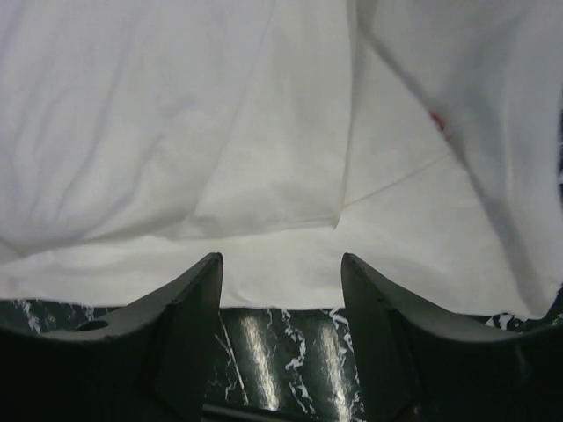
Please tell me whether the surface at (498, 88) or the surface at (141, 142) is farther from the camera.
=> the surface at (141, 142)
Please tell me whether the surface at (485, 222) or the surface at (298, 360) is farther from the camera.
=> the surface at (298, 360)
Please tell me whether the surface at (394, 96) or the surface at (291, 345) is farther from the camera.
=> the surface at (291, 345)
Find the distance between the surface at (506, 47) and the surface at (298, 360). Measure in centimetres.
=> 30.7 cm
The surface at (141, 142) to the surface at (394, 96), how far (centimetres)?
=> 21.3 cm
Depth of the surface at (506, 47) from the viewer (centimetres)?
=> 18.7 cm
Please give distance of the surface at (485, 222) from the surface at (291, 345). Measure in centimetres.
=> 21.2 cm
